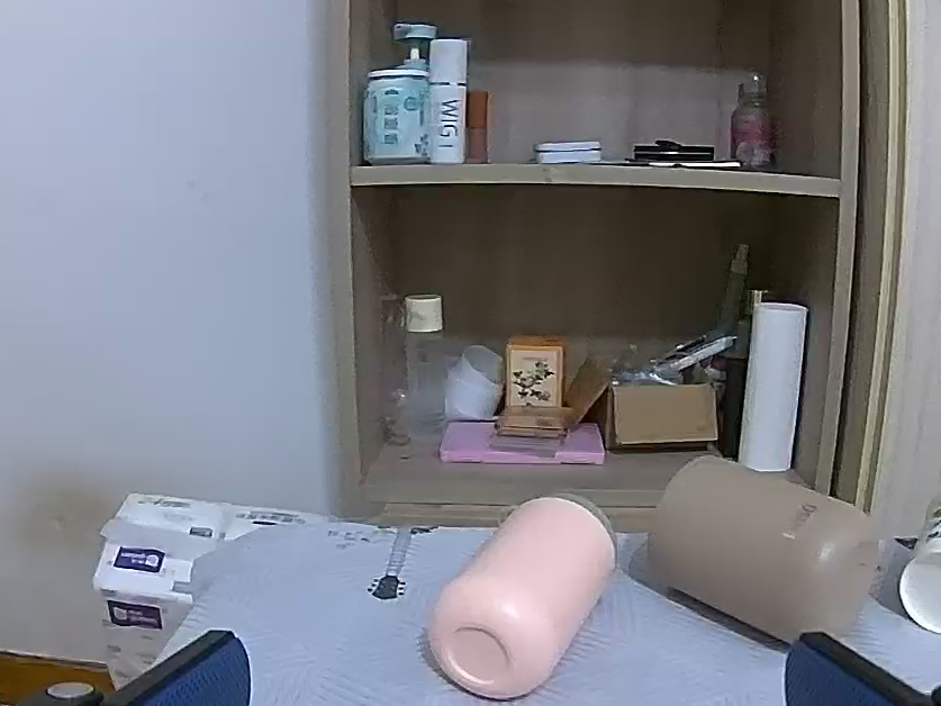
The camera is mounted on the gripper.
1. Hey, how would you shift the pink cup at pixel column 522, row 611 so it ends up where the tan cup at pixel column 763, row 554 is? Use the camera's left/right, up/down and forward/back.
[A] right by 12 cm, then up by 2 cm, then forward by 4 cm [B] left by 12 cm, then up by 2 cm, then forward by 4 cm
A
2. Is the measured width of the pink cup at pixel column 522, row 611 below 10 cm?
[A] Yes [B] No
A
